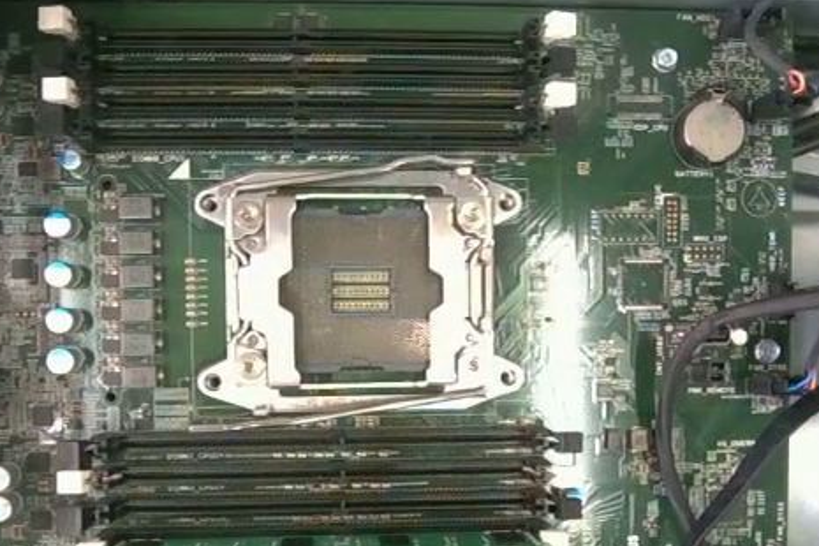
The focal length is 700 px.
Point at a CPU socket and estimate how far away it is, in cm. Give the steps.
Position in the image: (360, 270)
Edge pixels: (228, 286), (494, 283)
Size in the image = sqrt((494 - 228)^2 + (286 - 283)^2) = 266 px
Actual size: about 8.4 cm
Distance = focal length * actual size / size in the image = 700 * 8.4 / 266 = 22.1 cm
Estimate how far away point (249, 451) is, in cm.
22.1
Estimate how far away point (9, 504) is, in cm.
21.2
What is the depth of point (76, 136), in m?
0.201
